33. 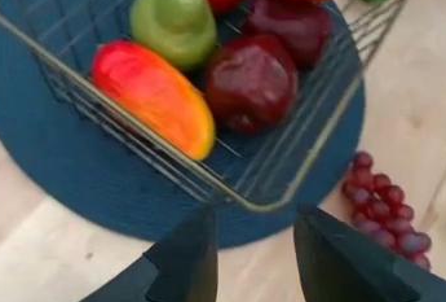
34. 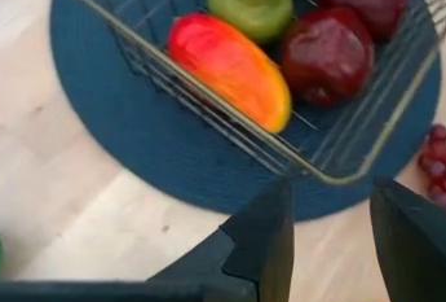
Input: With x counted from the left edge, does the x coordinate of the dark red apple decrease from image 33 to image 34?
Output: no
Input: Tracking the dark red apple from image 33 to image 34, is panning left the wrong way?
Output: yes
